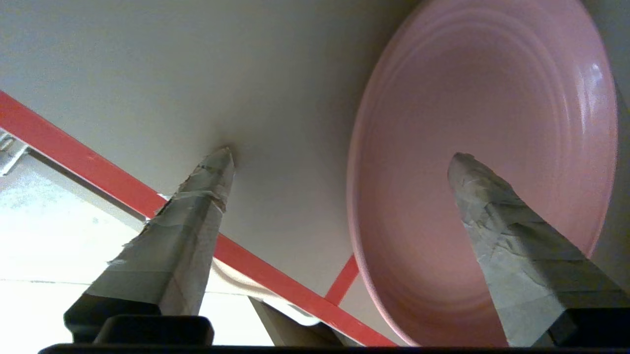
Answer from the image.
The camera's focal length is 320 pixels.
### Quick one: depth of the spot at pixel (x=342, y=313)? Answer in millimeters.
About 152 mm

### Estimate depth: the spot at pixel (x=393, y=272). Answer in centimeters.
About 14 cm

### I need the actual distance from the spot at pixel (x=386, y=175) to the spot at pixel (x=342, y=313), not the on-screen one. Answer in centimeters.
About 7 cm

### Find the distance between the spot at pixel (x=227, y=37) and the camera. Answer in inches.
About 4 in

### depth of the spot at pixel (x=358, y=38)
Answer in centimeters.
About 12 cm

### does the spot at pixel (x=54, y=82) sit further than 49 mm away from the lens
Yes

